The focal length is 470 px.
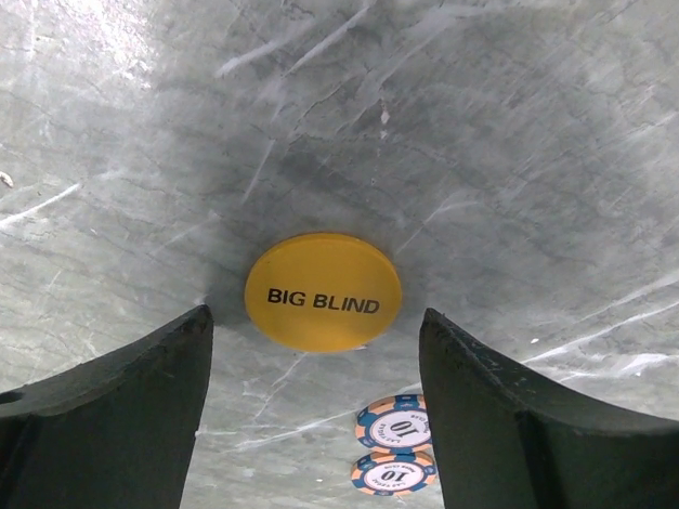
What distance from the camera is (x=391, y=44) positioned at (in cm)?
10.2

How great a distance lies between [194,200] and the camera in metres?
0.12

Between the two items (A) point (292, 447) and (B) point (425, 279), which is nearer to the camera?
(B) point (425, 279)

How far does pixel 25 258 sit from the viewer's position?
134 millimetres

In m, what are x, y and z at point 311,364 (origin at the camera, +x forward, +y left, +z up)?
(0.169, 0.010, -0.040)

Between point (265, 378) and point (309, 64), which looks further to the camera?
point (265, 378)

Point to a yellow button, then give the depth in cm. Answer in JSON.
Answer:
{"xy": [323, 292], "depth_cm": 14.1}

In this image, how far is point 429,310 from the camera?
0.15m

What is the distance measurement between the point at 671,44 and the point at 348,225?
0.282 feet

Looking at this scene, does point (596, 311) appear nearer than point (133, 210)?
No

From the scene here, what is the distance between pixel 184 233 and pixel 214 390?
0.241 ft

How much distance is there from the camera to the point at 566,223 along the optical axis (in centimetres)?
13.5

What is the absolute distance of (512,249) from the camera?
0.14 m

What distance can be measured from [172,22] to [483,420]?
100mm

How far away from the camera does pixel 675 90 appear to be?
111mm

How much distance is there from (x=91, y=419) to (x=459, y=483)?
0.07m

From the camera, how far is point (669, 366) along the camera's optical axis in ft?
0.59

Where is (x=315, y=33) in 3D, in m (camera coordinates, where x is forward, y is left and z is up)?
(0.100, 0.005, 0.047)
